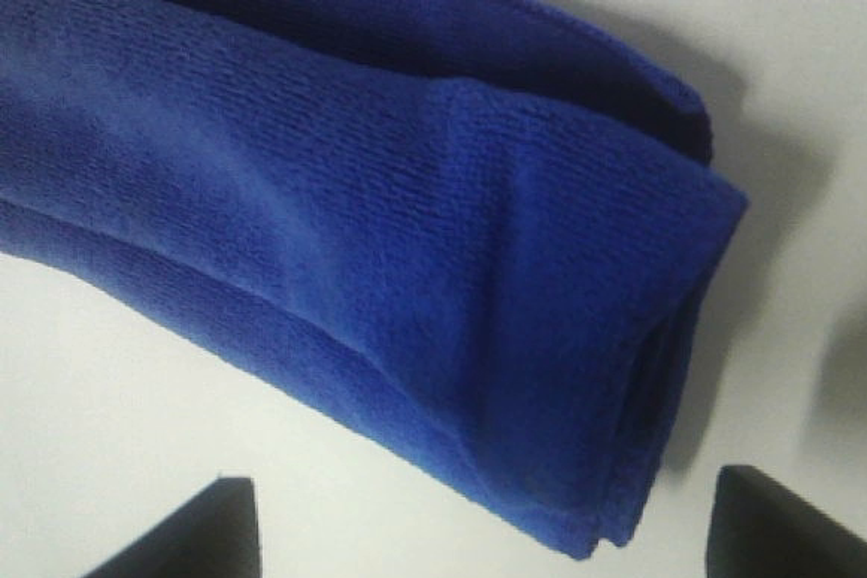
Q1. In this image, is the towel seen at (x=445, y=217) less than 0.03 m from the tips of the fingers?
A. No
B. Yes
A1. A

